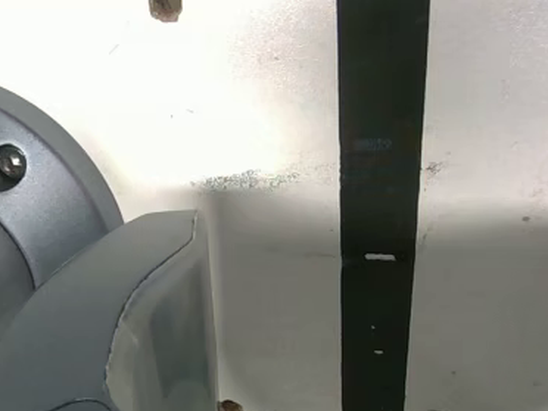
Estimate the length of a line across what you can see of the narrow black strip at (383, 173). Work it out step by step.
Actual size ≈ 2.0 cm
Edges: (339, 171), (419, 176)
Size in the image = √((419 − 339)² + (176 − 171)²) = 80 px
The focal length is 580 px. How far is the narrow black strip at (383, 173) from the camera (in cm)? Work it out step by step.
Distance = focal length × actual size ÷ size in the image = 580 × 2.0 ÷ 80 = 14.5 cm
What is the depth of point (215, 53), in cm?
14.3
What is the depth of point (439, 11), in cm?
12.6
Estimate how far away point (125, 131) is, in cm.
16.0
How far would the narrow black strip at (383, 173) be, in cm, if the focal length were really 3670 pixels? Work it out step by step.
Distance = focal length × actual size ÷ size in the image = 3670 × 2.0 ÷ 80 = 91.8 cm
